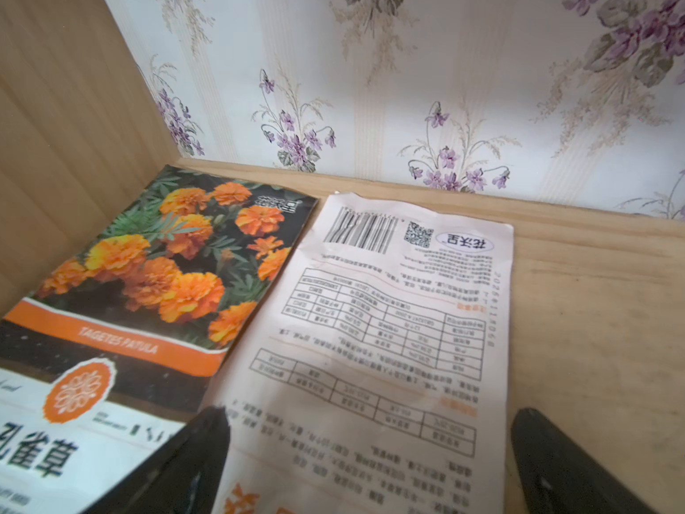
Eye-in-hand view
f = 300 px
### In three-dimensional space, how far apart are the spot at pixel [675, 72] and the spot at pixel [389, 8]? I need it in millimeters.
233

### Estimate the distance between the camera and the spot at pixel [362, 135]. I need it in millimeters.
360

### I'm trying to tell which is farther from the camera, the spot at pixel [410, 395] or the spot at pixel [389, 8].
spot at pixel [389, 8]

### The spot at pixel [292, 92] from the spot at pixel [429, 51], distance? I need it in millimeters.
166

### How much more distant from the viewpoint is the spot at pixel [429, 51] than the spot at pixel [16, 283]? I need it in millimeters.
127

### From the camera, how far is the spot at pixel [292, 92]? I need it in millimeters.
362

